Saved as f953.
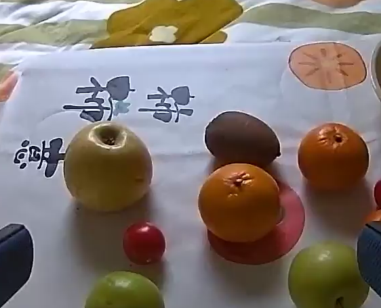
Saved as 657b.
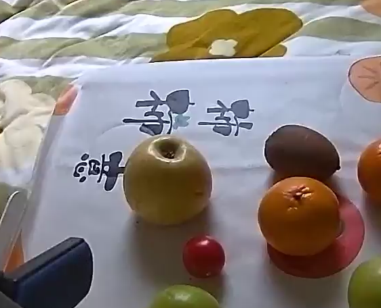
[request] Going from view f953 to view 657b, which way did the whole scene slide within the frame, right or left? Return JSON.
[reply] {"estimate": "right"}
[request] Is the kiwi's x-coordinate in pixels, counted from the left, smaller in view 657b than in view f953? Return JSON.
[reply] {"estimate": "no"}
